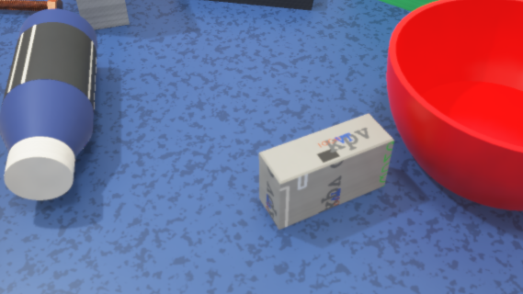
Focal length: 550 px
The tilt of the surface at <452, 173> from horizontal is 72°.
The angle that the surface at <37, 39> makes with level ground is 10°.
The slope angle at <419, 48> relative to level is 76°.
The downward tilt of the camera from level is 45°.
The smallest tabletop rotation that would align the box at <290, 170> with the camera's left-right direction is 26°.
